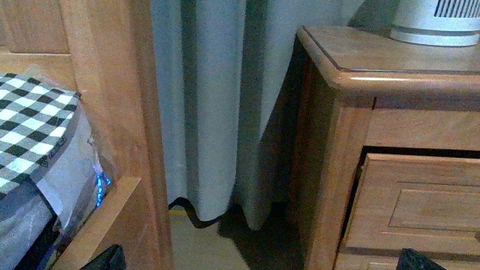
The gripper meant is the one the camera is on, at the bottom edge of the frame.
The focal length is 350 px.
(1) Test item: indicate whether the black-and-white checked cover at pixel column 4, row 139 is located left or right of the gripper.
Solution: left
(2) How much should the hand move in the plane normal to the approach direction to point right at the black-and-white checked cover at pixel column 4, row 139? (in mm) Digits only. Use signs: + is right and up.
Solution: [-165, -20]
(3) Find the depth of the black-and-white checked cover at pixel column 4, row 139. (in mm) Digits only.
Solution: 238
